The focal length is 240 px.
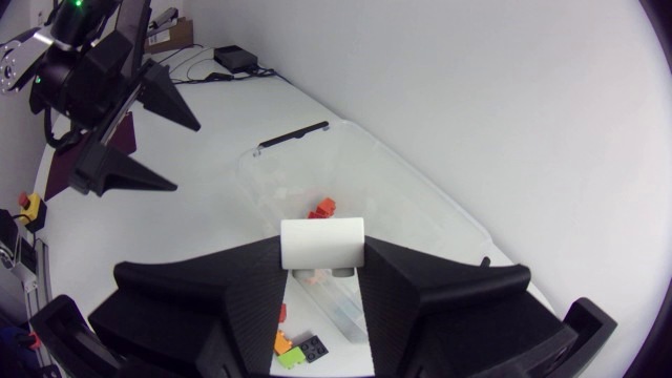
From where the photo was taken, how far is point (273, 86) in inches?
31.01

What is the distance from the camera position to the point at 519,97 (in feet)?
1.074

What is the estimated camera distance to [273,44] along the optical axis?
82.4 cm

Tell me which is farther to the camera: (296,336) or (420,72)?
(420,72)

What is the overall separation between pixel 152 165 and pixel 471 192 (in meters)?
0.743

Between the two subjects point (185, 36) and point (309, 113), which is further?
point (185, 36)

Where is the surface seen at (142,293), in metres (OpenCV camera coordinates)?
(-0.042, 0.027, 0.037)

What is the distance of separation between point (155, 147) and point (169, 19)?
884 millimetres

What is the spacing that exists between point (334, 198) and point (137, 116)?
0.669 m

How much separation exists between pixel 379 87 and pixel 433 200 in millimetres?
389

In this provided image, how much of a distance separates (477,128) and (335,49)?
0.443 meters

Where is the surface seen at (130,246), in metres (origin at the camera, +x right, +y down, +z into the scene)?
(-0.349, 0.124, 0.306)

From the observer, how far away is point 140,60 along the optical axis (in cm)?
56.0

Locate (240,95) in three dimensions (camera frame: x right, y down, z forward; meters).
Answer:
(-0.280, -0.268, 0.715)

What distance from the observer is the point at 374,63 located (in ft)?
1.814

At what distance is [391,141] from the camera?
2.012ft

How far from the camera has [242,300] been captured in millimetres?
48

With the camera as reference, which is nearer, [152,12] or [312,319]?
[312,319]

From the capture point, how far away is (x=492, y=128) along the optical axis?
39.6 cm

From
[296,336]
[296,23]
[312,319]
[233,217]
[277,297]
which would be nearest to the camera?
[277,297]

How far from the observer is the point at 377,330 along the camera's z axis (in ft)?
0.218

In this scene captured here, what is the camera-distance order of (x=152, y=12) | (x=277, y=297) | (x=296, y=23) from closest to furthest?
(x=277, y=297), (x=296, y=23), (x=152, y=12)

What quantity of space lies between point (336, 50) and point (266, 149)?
0.490m
